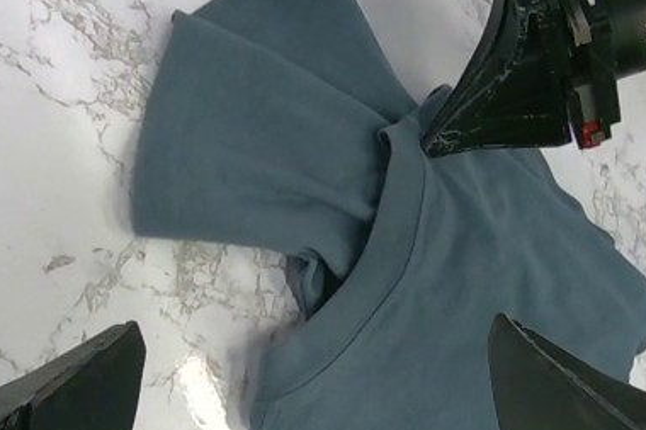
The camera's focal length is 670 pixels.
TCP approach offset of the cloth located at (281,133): 194 mm
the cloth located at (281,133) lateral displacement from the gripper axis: left 18 mm
